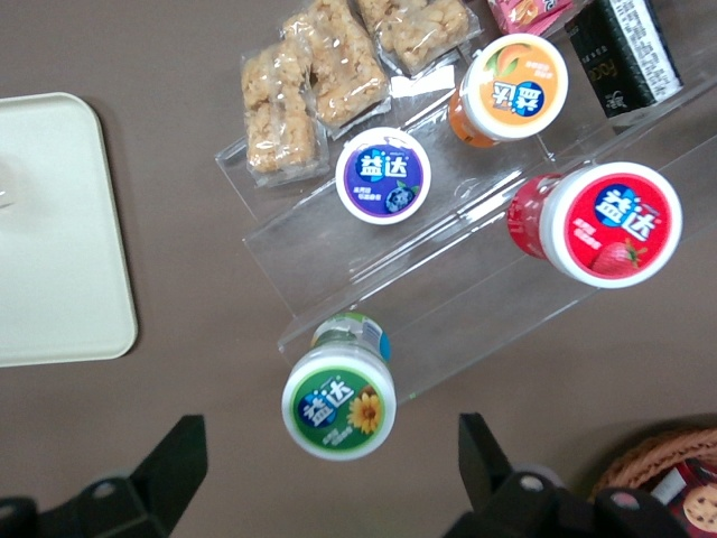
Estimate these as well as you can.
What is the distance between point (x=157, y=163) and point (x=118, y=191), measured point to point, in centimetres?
5.1 centimetres

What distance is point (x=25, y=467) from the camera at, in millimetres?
489 millimetres

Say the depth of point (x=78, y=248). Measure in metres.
0.439 metres

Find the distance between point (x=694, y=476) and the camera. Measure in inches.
14.4 inches

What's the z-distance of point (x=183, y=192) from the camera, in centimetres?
42.6 centimetres

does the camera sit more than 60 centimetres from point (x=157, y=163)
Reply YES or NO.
NO

